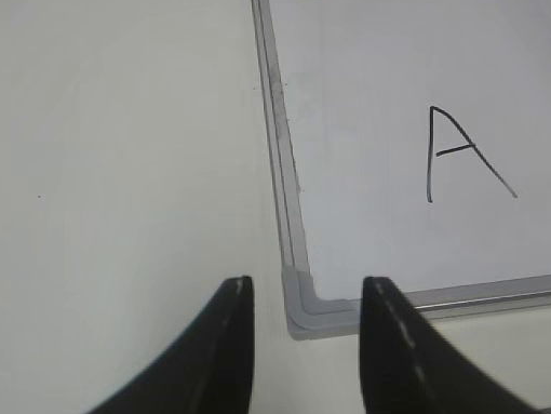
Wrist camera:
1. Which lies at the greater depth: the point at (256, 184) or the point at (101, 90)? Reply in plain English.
Farther: the point at (101, 90)
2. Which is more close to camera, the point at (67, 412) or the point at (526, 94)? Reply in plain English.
Going with the point at (67, 412).
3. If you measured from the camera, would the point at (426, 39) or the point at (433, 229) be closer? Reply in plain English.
The point at (433, 229) is closest.
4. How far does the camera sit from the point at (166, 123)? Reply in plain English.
Around 18.8 inches.
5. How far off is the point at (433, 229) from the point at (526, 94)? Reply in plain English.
I get 6.5 inches.
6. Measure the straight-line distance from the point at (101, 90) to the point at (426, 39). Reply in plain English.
I get 12.5 inches.
